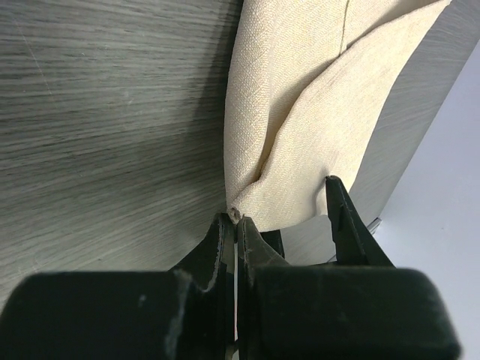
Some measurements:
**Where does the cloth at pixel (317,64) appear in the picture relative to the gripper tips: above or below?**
In the picture, the cloth at pixel (317,64) is above the gripper tips.

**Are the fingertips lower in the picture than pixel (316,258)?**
No.

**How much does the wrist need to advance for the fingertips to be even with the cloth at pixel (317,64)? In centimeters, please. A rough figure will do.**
Looks like 10 centimeters.

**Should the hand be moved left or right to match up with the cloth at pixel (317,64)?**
Right, no doubt.

